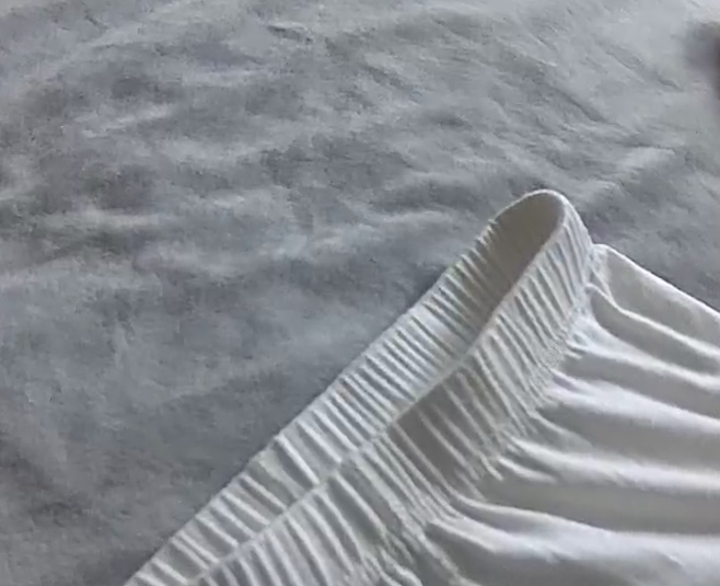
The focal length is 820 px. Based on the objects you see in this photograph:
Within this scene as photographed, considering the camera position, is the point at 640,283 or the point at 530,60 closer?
the point at 640,283

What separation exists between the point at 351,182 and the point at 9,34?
149 mm

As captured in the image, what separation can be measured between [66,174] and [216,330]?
0.077 metres

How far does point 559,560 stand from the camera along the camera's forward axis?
17.6 centimetres

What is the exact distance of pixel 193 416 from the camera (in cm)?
18.7

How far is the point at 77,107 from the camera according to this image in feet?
0.845

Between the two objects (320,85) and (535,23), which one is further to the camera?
(535,23)

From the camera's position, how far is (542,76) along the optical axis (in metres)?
0.318

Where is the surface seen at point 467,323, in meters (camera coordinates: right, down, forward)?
(0.028, 0.008, 0.210)

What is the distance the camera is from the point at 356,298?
0.727 feet

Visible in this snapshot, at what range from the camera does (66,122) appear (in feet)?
0.828

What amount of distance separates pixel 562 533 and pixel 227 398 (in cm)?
8.6

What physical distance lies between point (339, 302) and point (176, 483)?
68 millimetres

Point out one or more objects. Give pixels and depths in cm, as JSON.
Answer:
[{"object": "white garment", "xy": [704, 508], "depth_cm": 19.5}]

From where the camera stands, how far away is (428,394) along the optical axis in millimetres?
187

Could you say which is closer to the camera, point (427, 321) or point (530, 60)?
point (427, 321)

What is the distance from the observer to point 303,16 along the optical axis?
31.3cm

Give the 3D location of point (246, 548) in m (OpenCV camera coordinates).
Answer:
(-0.023, 0.051, 0.158)
